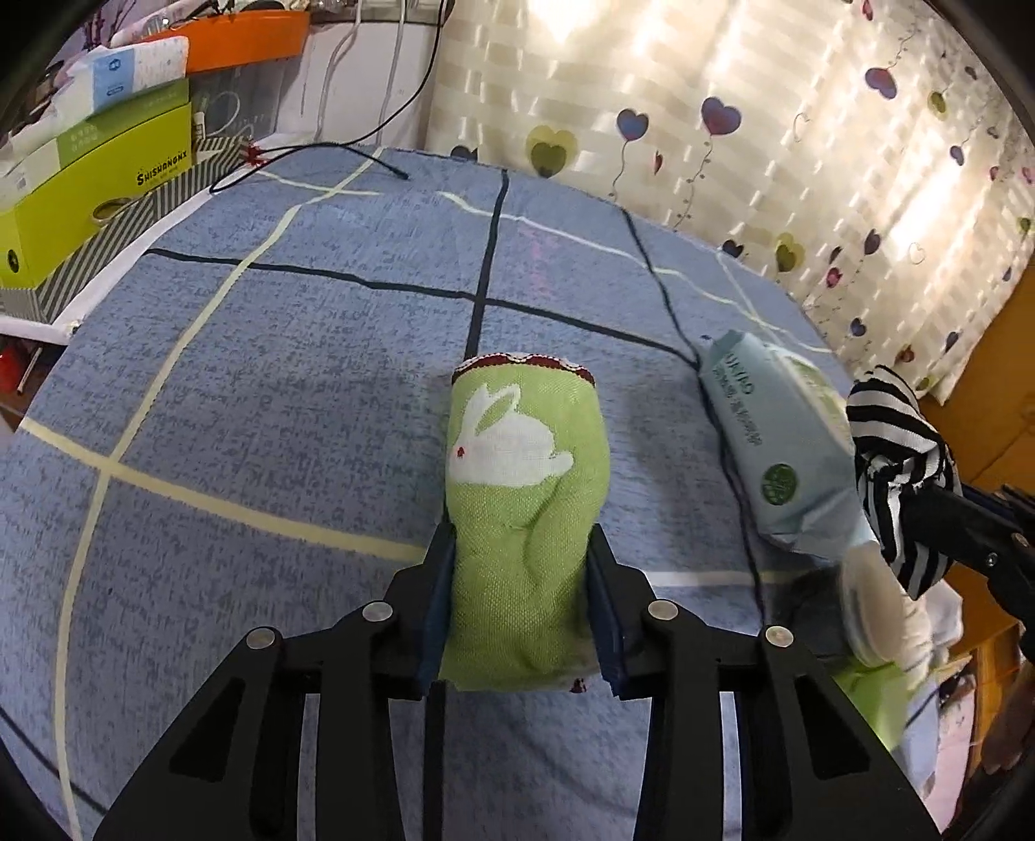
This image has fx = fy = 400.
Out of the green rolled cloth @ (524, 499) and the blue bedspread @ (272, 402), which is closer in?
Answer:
The green rolled cloth @ (524, 499) and the blue bedspread @ (272, 402) differ in depth, and the closer of them is the green rolled cloth.
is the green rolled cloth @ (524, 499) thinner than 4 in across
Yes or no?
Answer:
Yes
